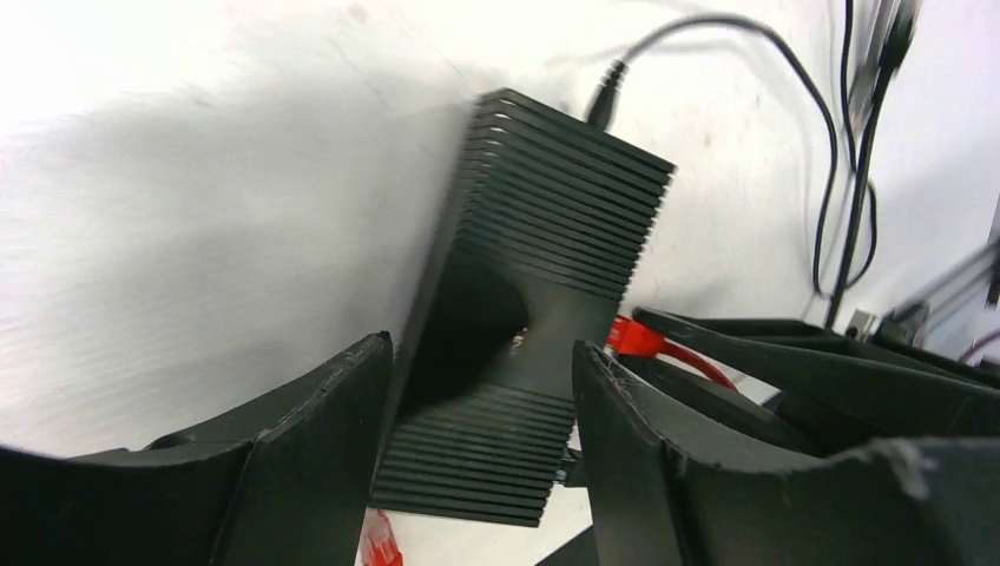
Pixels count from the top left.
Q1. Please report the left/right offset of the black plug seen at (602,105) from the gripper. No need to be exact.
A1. Right: 4 cm

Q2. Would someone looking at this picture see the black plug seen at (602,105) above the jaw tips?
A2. Yes

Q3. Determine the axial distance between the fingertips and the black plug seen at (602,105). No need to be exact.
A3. 9 cm

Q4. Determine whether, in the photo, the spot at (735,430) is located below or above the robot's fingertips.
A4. Below

